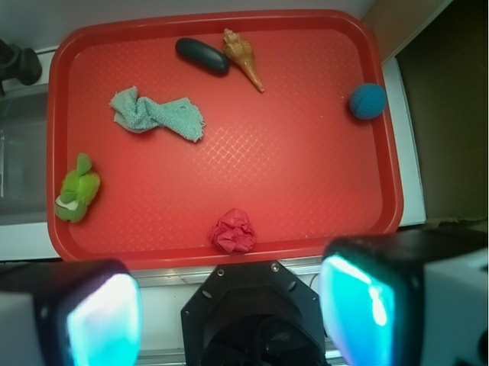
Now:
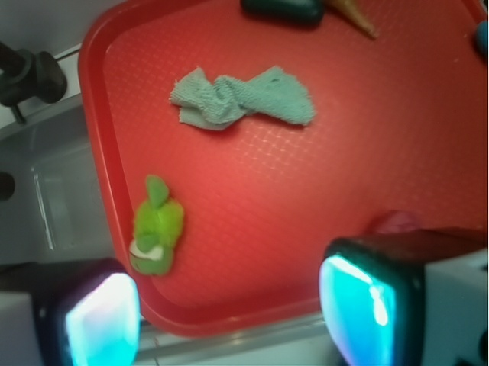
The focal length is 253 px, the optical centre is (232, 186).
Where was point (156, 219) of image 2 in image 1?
[77, 182]
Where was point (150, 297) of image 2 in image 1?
[64, 238]
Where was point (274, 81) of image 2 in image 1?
[182, 108]
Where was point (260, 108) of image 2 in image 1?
[166, 124]
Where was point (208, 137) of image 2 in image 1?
[130, 136]
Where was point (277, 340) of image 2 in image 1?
[147, 286]
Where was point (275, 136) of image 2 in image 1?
[175, 145]
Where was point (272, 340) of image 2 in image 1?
[143, 285]
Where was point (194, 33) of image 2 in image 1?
[139, 60]
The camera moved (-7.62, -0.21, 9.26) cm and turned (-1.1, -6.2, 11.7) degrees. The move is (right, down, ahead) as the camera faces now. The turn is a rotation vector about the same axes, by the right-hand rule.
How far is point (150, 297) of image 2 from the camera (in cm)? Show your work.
Same point in image 1: (64, 238)
Lens distortion: too large to triangulate
Depth ≈ 19.6 cm
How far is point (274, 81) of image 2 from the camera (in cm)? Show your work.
Same point in image 1: (182, 108)
Lens distortion: small
Corrected for the turn = (182, 108) rotated by (1.1, 6.2, -11.7) degrees = (195, 113)
Disparity in x = 195 - 274 = -79 px
Pixels from centre = 195 - 232 = -37 px
Depth = (focal length · move right - pixels from centre · move ahead) / disparity = (253 · (-7.62) - (-37) · 9.26) / (-79) = (-1927.86 - (-342.62)) / (-79) = -1585.24 / (-79) = 20.1 cm
